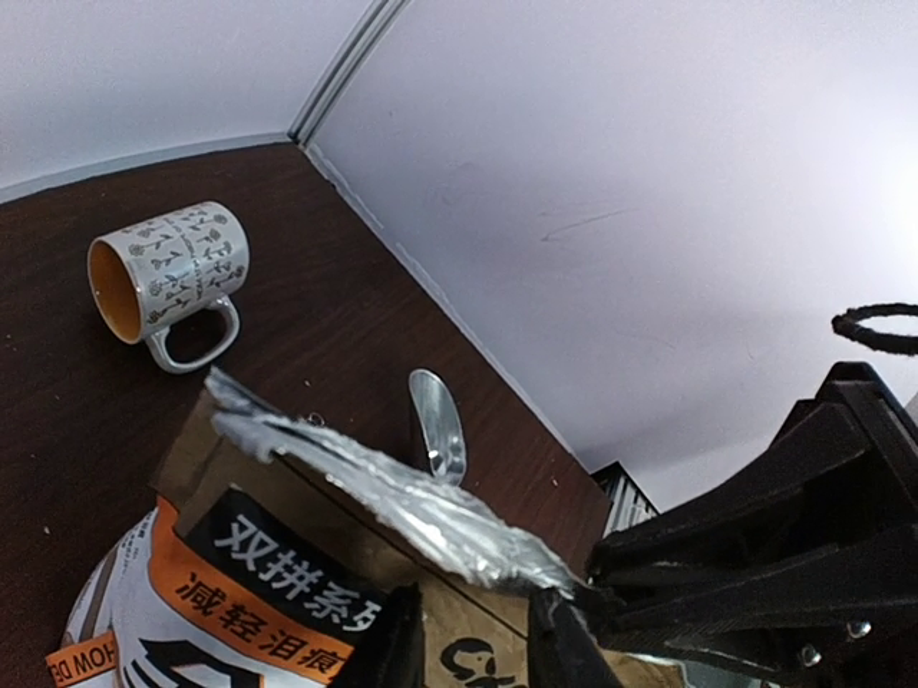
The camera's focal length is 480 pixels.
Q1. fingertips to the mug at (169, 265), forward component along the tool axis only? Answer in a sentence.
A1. In the gripper's forward direction, the gap from the tips to the mug at (169, 265) measures 23.8 cm.

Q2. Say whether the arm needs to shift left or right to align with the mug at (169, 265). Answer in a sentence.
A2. Compared with the jaws, the mug at (169, 265) is off to the left.

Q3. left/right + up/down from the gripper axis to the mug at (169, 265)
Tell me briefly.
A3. You'd move 22.4 cm left and 2.4 cm up.

